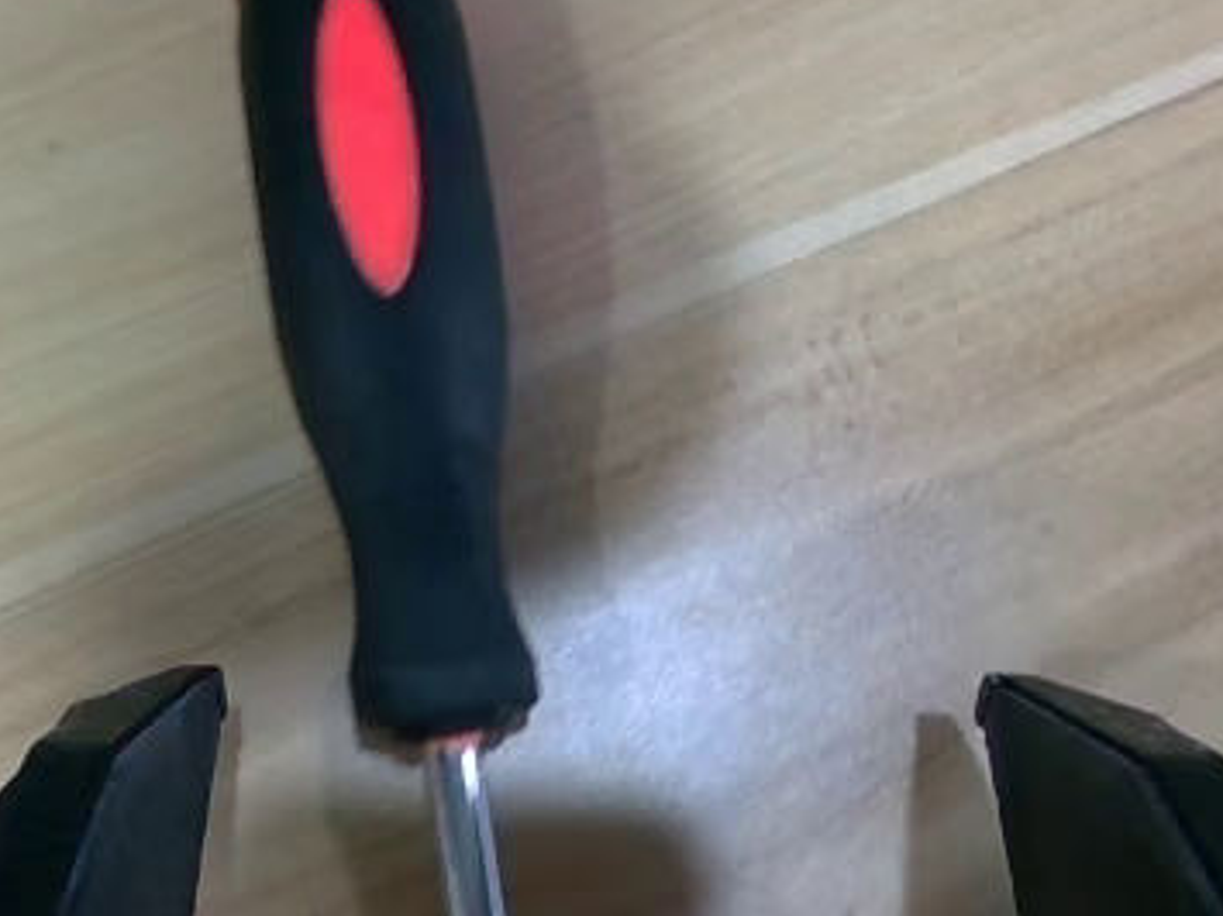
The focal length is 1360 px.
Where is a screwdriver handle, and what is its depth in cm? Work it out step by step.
Pixel: (366, 146)
Opposite edges: (277, 323), (499, 293)
Apparent span = √((499 - 277)² + (323 - 293)²) = 224 px
Physical span ≈ 2.1 cm
Distance = focal length · physical span / apparent span = 1360 · 2.1 / 224 = 12.8 cm
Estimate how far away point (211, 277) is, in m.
0.145
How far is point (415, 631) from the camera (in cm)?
12.5
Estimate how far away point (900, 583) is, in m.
0.136
